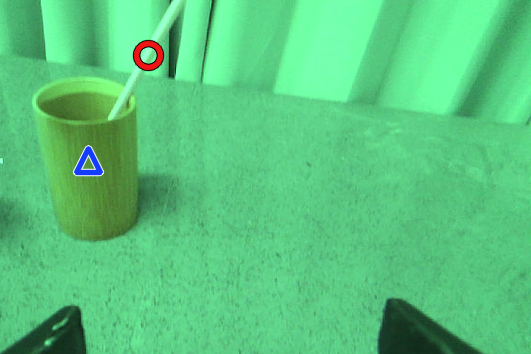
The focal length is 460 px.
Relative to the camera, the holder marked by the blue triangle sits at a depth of fifteen inches.
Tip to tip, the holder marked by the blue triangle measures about six inches.
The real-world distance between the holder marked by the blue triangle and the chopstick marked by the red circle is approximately four inches.
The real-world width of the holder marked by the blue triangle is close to three inches.
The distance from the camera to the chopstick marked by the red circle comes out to fifteen inches.
